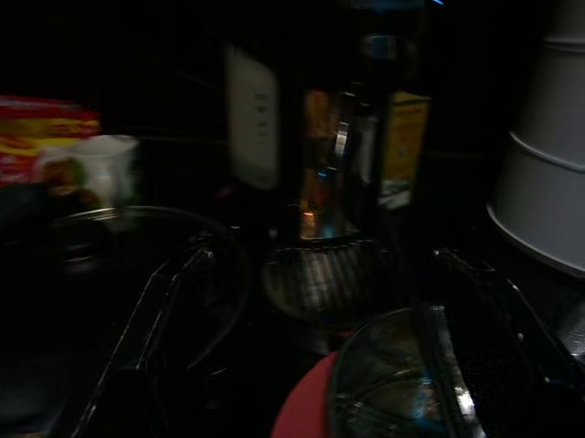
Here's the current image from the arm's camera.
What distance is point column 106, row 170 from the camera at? I'd say 0.410 m.
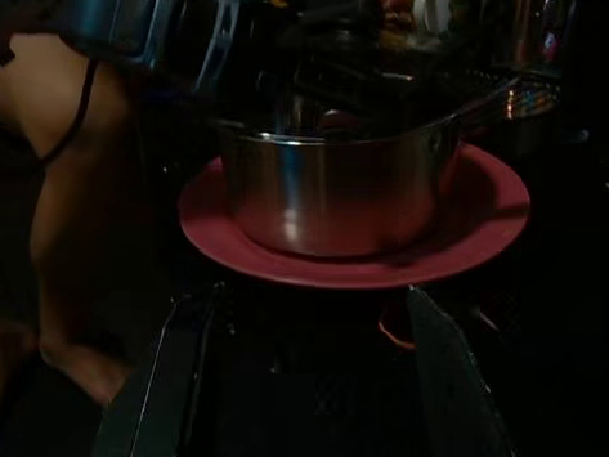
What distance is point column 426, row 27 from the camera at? I'd say 0.664 m.
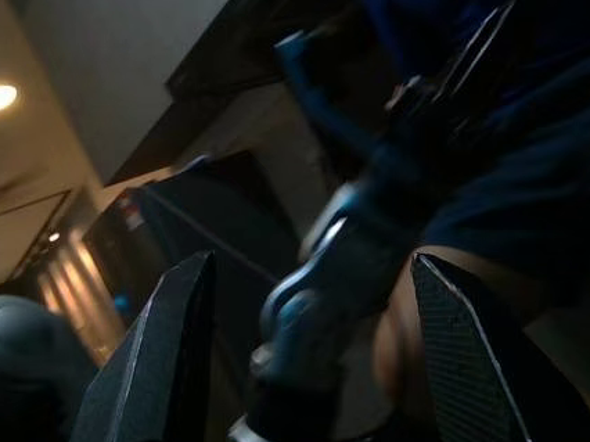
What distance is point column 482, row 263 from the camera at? I'd say 0.666 m.
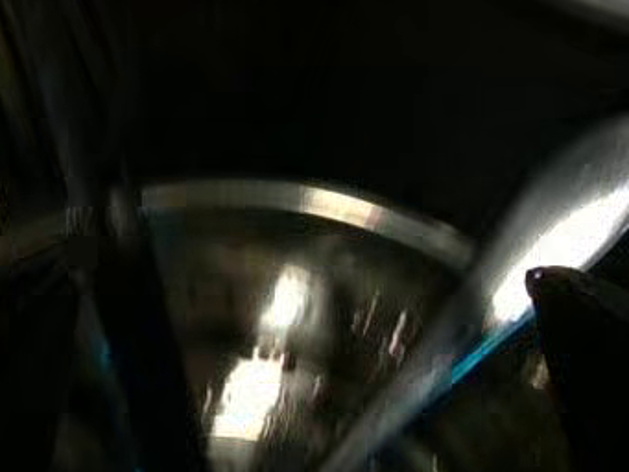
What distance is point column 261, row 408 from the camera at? I'd say 0.175 m.
